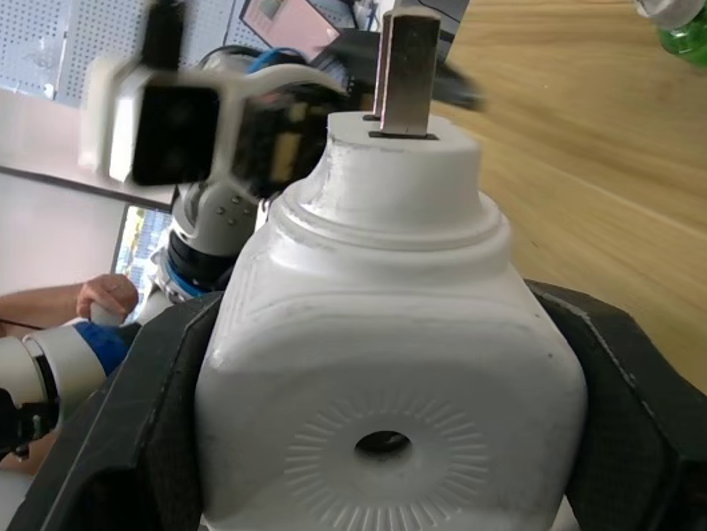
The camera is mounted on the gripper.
the mosquito repellent heater located at (386, 370) distance from viewpoint:
6.9 cm
pixel (515, 14) camera range:
49.9 cm
true distance pixel (224, 355) to the mosquito repellent heater located at (386, 370):
2.1 cm
line length pixel (403, 310) to pixel (299, 322):
1.4 cm
distance between pixel (684, 208) and pixel (488, 330):
28.6 cm
pixel (684, 208) vs pixel (224, 355) farther:
pixel (684, 208)
pixel (403, 310) depth value:
6.8 cm
